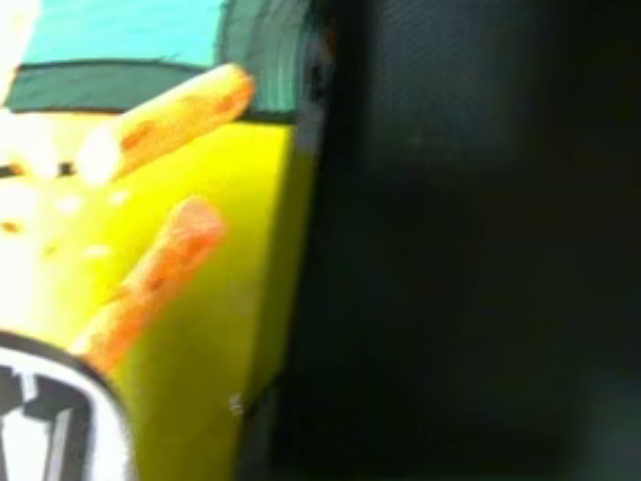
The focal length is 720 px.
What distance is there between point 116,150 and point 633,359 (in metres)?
0.08

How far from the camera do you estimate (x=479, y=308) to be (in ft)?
0.34

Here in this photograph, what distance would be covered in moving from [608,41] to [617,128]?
12 mm

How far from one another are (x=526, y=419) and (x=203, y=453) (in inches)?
1.98

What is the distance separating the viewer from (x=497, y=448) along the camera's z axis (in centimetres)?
10.4

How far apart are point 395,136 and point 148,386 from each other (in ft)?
0.16

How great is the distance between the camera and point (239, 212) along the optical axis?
7.7cm

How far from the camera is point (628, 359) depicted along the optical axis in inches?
4.05

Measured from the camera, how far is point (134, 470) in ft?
0.25

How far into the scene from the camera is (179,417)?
0.08 metres

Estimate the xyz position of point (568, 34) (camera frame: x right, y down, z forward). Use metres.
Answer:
(0.034, -0.028, 0.100)

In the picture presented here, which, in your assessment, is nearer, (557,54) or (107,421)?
(107,421)

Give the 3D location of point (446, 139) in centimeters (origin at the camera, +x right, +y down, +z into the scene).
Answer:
(1.8, -1.4, 10.2)

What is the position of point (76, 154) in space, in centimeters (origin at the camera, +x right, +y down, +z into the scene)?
(-2.5, -0.9, 7.4)

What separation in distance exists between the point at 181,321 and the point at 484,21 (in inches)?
2.31

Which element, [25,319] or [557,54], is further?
[557,54]

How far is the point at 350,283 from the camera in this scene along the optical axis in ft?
0.34

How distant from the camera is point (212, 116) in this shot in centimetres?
7.5

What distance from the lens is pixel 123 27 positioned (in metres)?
0.07

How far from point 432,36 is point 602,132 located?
0.03 metres

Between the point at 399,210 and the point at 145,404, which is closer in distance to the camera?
the point at 145,404
